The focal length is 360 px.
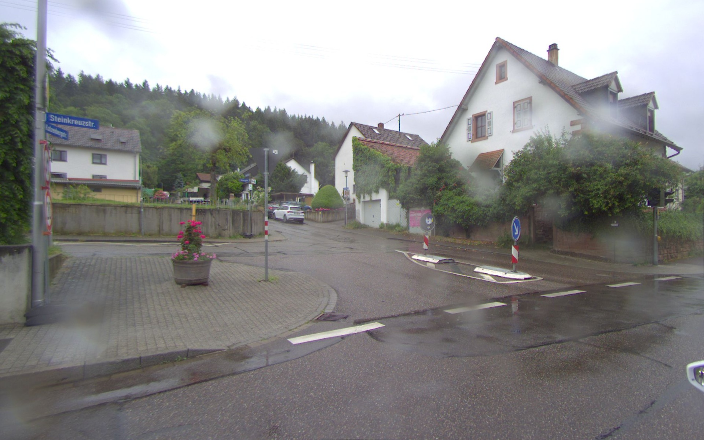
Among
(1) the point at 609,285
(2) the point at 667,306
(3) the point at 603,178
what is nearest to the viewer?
(2) the point at 667,306

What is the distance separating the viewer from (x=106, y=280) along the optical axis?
710 centimetres

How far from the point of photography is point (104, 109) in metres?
5.76

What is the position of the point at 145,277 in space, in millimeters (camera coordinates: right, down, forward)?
(-4355, 1100, 7523)

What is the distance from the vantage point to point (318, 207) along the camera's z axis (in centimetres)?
3356

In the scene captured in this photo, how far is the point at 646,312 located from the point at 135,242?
1984 cm

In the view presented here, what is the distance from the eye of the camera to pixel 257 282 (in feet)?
25.9

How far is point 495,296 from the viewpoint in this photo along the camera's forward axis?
34.0 feet

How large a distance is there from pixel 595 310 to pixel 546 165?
20.3ft

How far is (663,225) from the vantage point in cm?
1661

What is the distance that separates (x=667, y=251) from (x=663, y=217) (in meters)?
1.52

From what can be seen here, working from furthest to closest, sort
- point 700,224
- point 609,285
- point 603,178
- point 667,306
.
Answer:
point 700,224 > point 609,285 > point 603,178 > point 667,306

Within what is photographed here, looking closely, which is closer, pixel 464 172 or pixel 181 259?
pixel 181 259

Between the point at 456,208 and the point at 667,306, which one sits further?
the point at 456,208

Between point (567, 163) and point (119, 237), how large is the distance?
17.6 m

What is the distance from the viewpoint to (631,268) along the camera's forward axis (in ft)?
42.2

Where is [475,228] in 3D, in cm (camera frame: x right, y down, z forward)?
(679, 33, 2039)

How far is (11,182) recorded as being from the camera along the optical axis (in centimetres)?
655

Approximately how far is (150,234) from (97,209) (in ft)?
6.91

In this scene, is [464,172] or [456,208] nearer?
[456,208]

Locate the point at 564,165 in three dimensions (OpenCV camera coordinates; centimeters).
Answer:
(853, -225, 1472)

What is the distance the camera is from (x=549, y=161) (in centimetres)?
1516

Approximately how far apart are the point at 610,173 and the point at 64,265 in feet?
54.8
